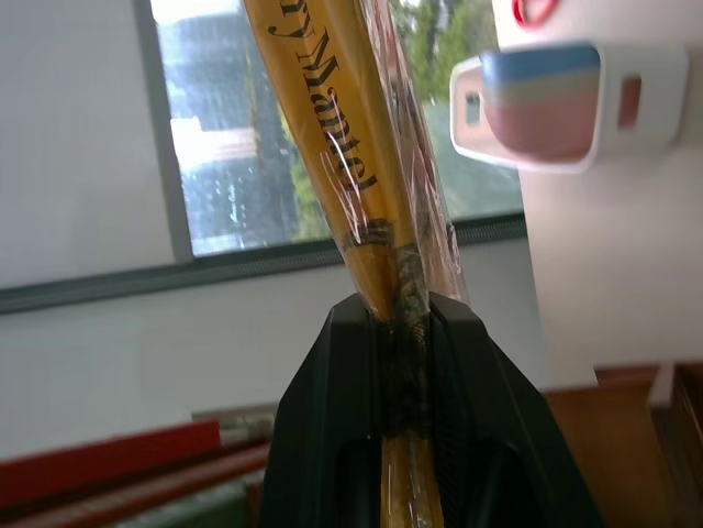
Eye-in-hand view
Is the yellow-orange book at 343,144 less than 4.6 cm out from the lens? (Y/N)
N.

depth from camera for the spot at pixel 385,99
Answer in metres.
0.075

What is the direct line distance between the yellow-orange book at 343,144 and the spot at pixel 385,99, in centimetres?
1.1

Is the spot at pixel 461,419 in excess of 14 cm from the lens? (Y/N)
N.

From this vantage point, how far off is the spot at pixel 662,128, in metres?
0.313

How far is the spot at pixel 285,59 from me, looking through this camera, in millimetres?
71

